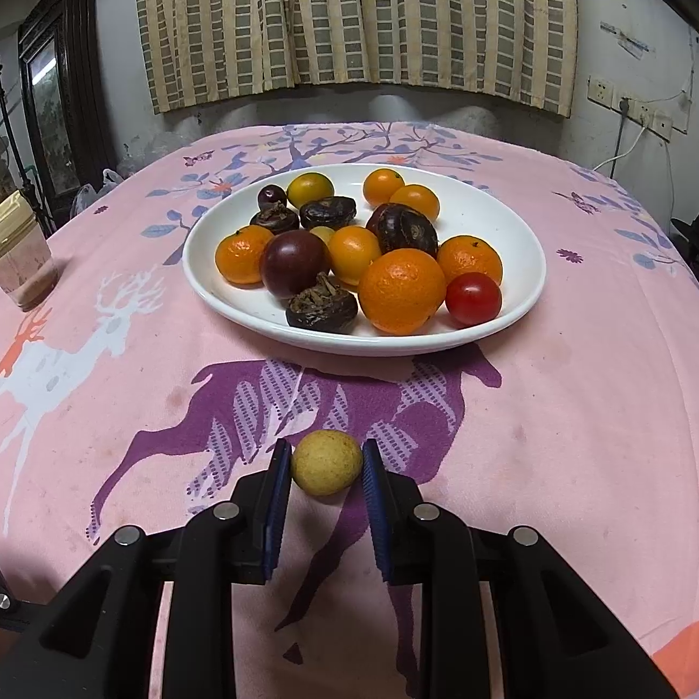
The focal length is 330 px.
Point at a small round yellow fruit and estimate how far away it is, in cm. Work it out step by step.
Position in the image: (327, 462)
Edge pixels: (327, 429), (327, 497)
Size in the image = 497 - 429 = 68 px
True size: about 2.5 cm
Distance = focal length * true size / size in the image = 330 * 2.5 / 68 = 12.1 cm
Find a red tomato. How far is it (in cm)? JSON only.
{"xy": [472, 299], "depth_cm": 15.3}
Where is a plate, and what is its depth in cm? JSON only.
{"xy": [514, 235], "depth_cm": 21.1}
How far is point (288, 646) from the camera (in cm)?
9.1
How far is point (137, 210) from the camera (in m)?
0.356
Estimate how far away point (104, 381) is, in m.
0.180
